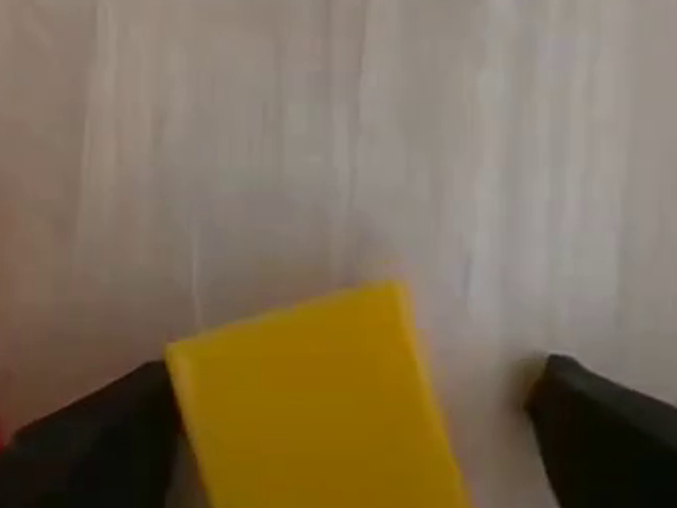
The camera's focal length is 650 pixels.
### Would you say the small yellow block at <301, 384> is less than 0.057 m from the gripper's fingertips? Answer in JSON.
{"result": true}

